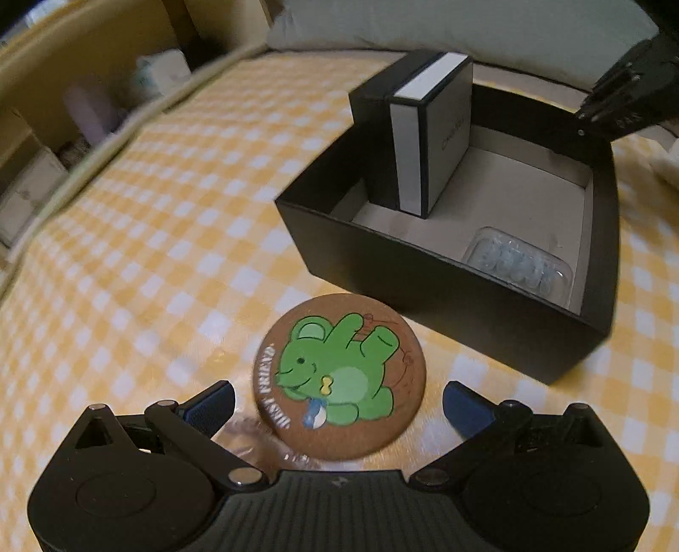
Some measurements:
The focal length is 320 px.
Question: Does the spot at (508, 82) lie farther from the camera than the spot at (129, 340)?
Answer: yes

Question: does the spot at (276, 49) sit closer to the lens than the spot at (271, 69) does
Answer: no

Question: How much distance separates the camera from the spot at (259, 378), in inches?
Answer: 6.7 inches from the camera.

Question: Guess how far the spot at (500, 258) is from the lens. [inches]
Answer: Estimated at 6.7 inches.

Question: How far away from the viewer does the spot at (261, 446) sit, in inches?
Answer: Around 6.0 inches.

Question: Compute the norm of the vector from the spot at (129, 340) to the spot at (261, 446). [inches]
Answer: The distance is about 5.1 inches.

